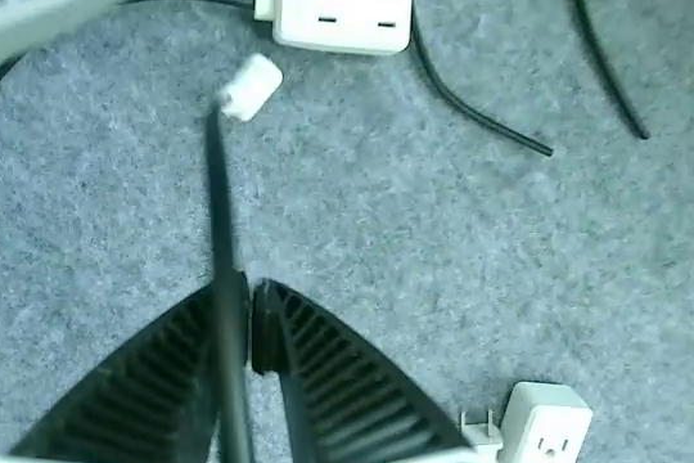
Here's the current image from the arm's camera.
the small plug maximum length (centimeters): 3
camera range to the white outlet block (centimeters): 21
